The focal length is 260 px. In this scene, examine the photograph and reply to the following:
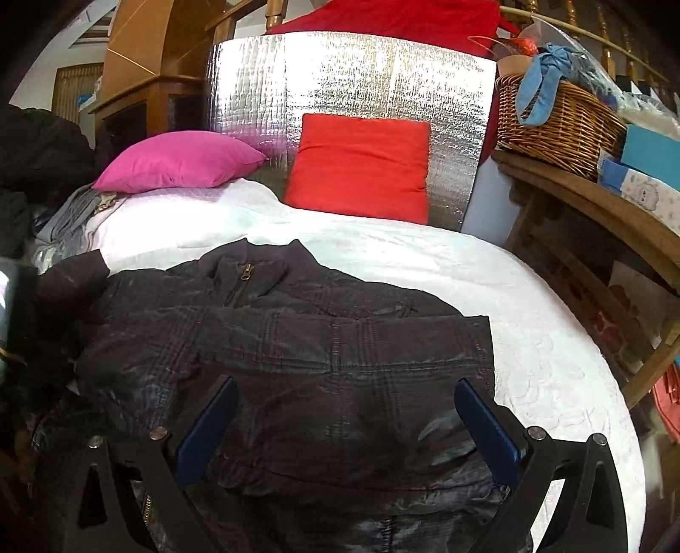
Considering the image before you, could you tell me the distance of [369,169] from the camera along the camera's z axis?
64.1 cm

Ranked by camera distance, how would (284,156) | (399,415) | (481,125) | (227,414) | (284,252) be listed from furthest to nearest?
(284,156) > (481,125) > (284,252) > (399,415) > (227,414)

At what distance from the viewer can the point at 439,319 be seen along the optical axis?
0.242 meters

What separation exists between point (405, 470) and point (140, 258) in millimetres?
501

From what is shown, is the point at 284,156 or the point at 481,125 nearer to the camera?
the point at 481,125

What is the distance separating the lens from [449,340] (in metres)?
0.223

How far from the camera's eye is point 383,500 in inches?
4.62

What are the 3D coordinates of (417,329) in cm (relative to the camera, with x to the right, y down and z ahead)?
(6.7, 2.8, 23.4)

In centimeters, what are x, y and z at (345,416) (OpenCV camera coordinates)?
(0.1, 8.4, 17.6)

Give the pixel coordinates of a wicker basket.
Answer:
[553, 123]

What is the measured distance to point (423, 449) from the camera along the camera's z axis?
0.147 metres

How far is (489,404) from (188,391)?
0.193m

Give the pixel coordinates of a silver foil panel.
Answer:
(340, 72)

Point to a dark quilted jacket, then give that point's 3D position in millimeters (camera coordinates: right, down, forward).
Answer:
[340,362], at (-3, 52, 213)

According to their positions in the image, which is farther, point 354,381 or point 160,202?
point 160,202

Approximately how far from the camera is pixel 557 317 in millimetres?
344

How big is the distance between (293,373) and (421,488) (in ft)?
0.420

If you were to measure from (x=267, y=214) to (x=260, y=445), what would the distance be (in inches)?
18.39

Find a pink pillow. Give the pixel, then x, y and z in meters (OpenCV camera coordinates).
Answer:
(179, 160), at (-0.330, -0.278, 0.390)

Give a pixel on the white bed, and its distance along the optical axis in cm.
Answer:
(531, 340), 29.1 cm

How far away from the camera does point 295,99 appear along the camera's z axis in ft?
2.190

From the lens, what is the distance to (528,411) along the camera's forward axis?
204mm

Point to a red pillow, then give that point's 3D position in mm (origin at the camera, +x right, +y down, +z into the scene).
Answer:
(361, 166), at (46, -359, 643)
